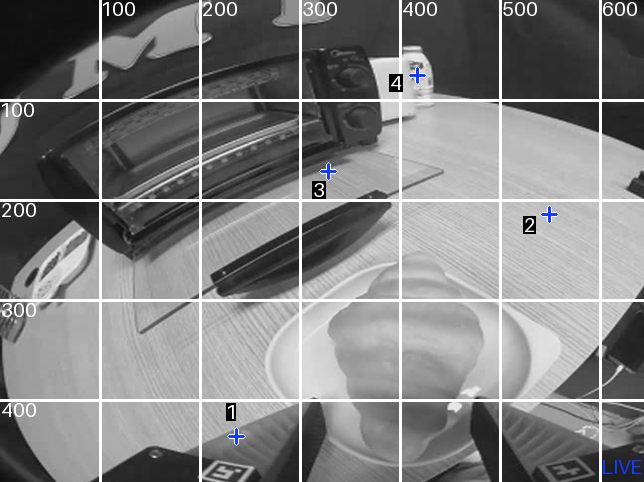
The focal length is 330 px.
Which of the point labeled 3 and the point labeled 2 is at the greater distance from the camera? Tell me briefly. the point labeled 3
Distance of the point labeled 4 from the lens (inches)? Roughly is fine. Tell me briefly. 22 inches.
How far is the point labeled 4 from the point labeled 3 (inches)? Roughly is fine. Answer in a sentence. That's roughly 15 inches.
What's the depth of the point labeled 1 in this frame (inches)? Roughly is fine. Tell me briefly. Estimated at 4 inches.
